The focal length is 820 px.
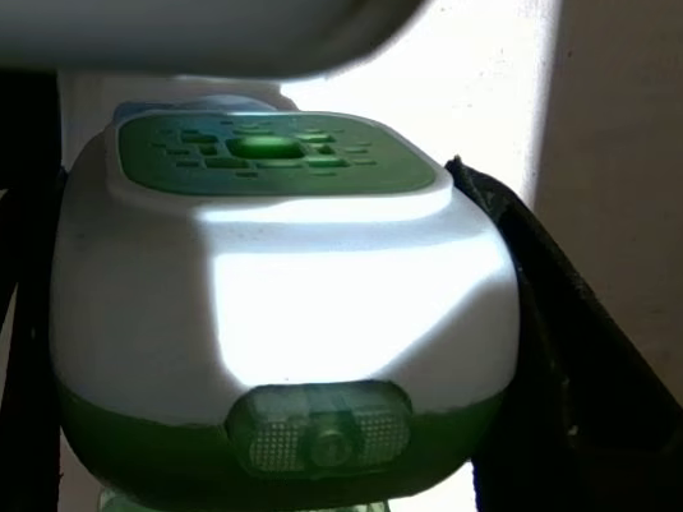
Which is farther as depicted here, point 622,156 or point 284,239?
point 622,156

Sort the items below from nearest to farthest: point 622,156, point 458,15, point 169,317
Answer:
point 169,317
point 458,15
point 622,156

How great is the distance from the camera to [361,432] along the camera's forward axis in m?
0.081

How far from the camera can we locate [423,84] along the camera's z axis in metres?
0.217

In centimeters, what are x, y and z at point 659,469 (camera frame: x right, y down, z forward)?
(2.8, 1.9, 8.0)

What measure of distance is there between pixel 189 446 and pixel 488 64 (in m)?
0.168

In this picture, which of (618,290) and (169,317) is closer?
(169,317)

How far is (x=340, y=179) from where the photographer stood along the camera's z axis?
0.295 feet

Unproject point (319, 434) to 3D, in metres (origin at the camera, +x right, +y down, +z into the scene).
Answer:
(-0.002, 0.017, 0.080)

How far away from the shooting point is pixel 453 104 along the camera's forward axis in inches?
8.74

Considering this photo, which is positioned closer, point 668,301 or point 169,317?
point 169,317

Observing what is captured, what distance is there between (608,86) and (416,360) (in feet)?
0.578

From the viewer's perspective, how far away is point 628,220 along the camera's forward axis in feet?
0.830

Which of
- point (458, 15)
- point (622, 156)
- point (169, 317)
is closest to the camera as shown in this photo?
point (169, 317)

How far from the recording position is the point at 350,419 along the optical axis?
80 millimetres

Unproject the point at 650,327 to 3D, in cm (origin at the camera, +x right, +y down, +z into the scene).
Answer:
(9.0, 2.1, 26.7)

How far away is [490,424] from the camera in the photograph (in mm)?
92

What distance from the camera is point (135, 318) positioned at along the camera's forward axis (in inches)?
3.04

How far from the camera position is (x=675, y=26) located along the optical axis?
242 millimetres

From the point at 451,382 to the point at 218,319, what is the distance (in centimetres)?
2.4

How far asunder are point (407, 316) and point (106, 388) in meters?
0.030

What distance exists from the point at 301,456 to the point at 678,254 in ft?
0.689

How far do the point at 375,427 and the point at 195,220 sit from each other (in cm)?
2.6
